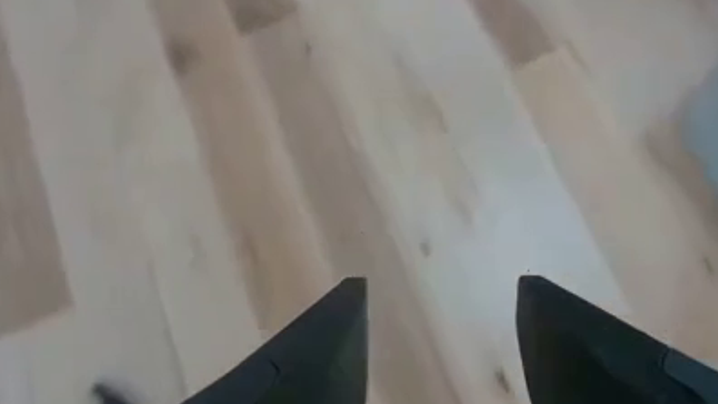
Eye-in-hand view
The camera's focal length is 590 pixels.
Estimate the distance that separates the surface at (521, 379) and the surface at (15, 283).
Approximately 0.27 meters
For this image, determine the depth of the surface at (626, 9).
Approximately 0.33 meters
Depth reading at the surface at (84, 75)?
Approximately 0.35 meters
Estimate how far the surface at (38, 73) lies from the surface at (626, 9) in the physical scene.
Approximately 0.34 meters
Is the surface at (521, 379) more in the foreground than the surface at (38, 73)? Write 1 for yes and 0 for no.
1
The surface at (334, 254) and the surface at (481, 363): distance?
Approximately 0.09 meters
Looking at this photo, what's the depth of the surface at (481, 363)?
Approximately 0.28 meters
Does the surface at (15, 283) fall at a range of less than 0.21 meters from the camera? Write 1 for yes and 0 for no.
0
